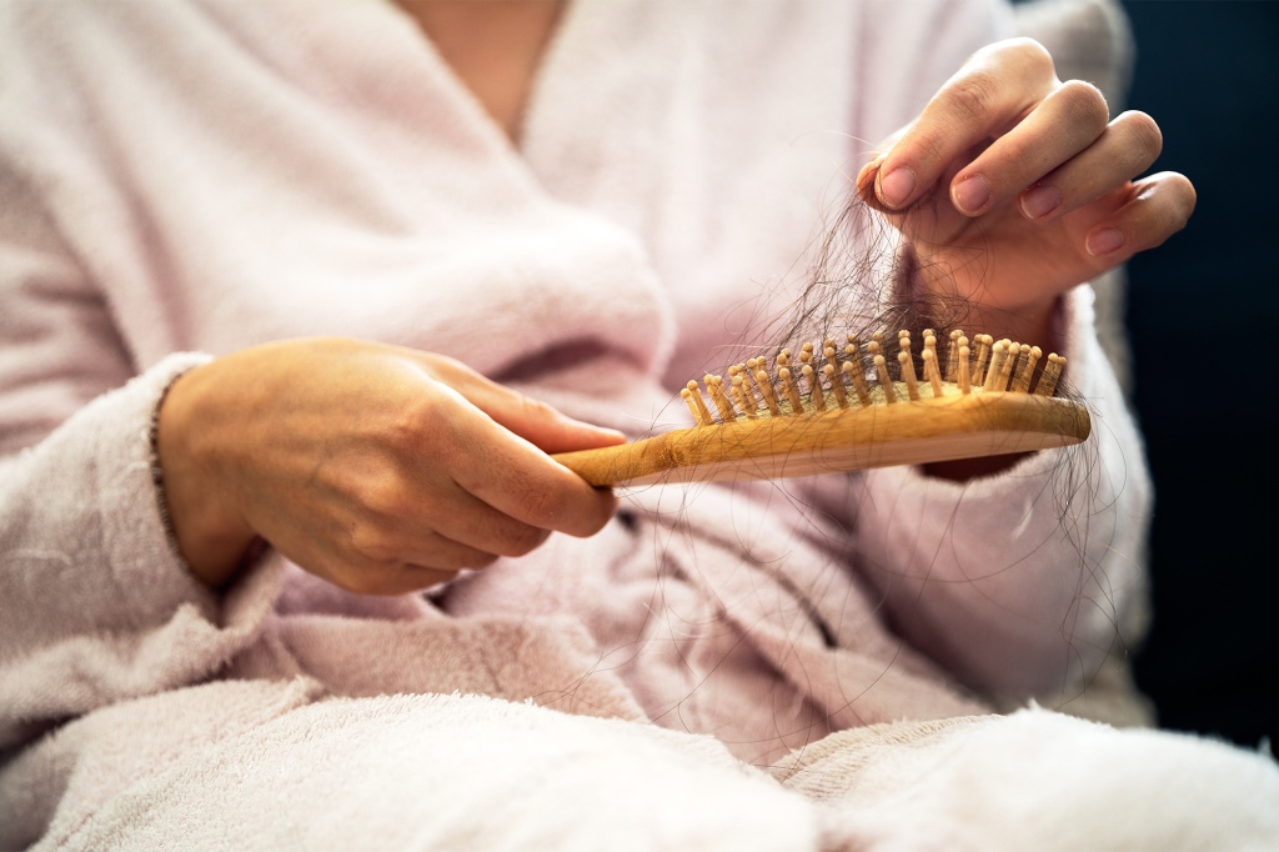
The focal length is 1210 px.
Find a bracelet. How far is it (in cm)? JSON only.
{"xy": [160, 470], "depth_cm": 42.4}
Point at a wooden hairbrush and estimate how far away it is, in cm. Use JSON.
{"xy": [853, 415], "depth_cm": 32.5}
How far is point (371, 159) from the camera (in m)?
0.526
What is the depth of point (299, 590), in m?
0.478
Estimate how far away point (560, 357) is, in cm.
50.9
